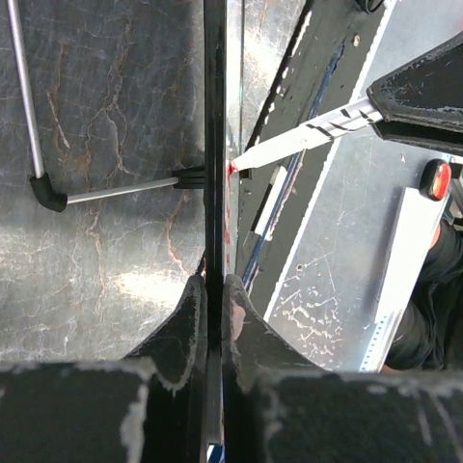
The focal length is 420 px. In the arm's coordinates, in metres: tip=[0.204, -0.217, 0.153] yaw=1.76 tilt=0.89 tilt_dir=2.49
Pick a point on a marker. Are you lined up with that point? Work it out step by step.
Marker: at (352, 116)
Going straight down, the gripper lands at: (50, 205)
Error right in the image ~ 0.048 m
Error up in the image ~ 0.057 m
Image right, in the arm's axes = (cos(yaw), sin(yaw)) = (cos(1.76), sin(1.76)) = (-0.188, 0.982)
Image up, in the arm's axes = (-sin(yaw), cos(yaw)) = (-0.982, -0.188)
Move = error right * image right + error up * image up = 0.048 * (-0.188, 0.982) + 0.057 * (-0.982, -0.188) = (-0.065, 0.036) m
New position = tip + move = (0.204, -0.217) + (-0.065, 0.036) = (0.139, -0.181) m
Distance to move = sqrt((-0.065)**2 + 0.036**2) = 0.074 m
Lined up (within 0.02 m)? 0.074 >= 0.02, so no
